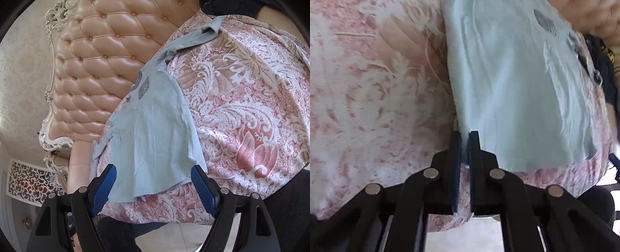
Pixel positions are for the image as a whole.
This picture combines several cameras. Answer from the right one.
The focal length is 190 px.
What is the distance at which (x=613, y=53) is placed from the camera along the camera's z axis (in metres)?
0.759

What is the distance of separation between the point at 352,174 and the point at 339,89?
69mm

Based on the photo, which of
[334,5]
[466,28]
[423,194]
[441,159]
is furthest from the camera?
[466,28]

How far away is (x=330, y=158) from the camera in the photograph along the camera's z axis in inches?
4.68

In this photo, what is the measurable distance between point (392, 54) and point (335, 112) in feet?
0.250

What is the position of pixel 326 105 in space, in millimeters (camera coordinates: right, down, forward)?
(-109, -11, 120)

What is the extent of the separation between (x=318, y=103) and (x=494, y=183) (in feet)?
0.452

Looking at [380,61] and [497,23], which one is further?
[497,23]

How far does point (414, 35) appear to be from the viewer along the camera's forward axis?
0.576 ft

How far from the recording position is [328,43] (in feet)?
0.399

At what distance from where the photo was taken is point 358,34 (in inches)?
5.52

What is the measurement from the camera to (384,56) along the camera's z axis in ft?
0.505

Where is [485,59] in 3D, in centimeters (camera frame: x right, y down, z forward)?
(2.4, -7.7, 20.8)

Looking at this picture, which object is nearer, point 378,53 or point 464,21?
point 378,53

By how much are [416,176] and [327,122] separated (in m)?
0.096

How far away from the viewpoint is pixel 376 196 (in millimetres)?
68

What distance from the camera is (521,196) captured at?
0.070 m

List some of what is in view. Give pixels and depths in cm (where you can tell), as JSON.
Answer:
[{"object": "pale blue T-shirt", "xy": [512, 70]}, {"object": "pink-and-white floral bedspread", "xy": [326, 45], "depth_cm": 12.1}]
